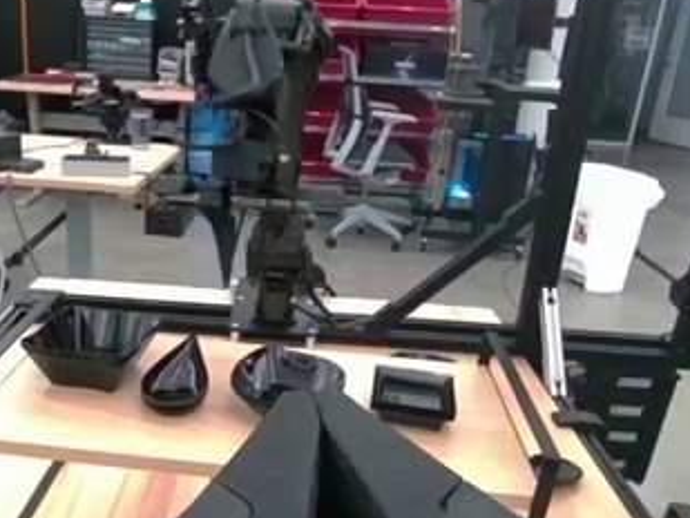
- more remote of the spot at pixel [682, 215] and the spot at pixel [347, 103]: the spot at pixel [682, 215]
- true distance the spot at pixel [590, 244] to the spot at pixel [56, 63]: 2.9 metres
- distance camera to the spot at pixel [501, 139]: 3.9 metres
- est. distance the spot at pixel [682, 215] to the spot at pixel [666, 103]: 1.0 metres
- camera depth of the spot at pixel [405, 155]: 4.1 metres
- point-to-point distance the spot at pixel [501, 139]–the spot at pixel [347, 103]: 0.8 metres
